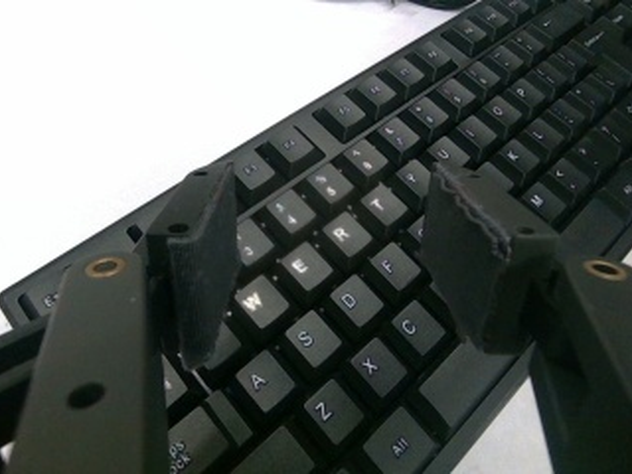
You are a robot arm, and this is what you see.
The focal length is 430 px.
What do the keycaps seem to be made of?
They seem to be made of black plastic.
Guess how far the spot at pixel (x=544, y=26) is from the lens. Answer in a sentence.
It's roughly 8.5 inches from the lens.
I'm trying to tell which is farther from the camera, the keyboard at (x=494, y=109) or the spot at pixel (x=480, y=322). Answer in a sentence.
The keyboard at (x=494, y=109) sits farther back.
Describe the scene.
A black computer keyboard with pale lettering lies diagonally on a white surface. Two dark gripper fingers with rough-looking pads reach in from the left and right, above the keys. Part of a dark object is just visible at the top edge.
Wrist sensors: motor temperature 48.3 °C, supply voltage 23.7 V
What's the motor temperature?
48.3 °C
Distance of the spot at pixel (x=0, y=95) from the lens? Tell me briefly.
Approximately 7.1 inches.
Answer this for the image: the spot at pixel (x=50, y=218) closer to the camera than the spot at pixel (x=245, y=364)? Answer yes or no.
no
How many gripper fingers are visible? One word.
Two
